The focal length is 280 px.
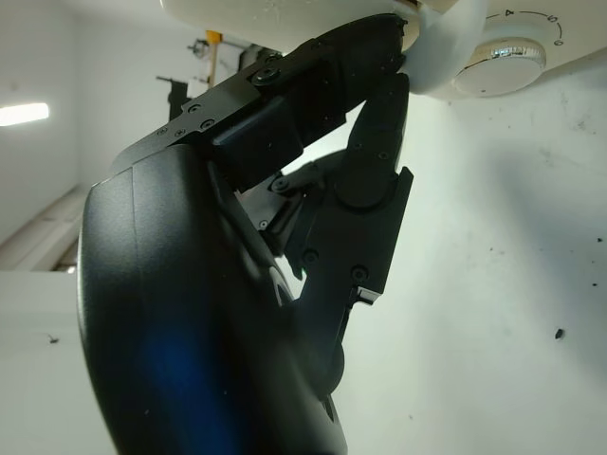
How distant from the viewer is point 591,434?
8.0 cm

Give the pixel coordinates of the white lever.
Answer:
(441,53)

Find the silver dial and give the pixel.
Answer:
(506,59)

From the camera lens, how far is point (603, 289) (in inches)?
3.15
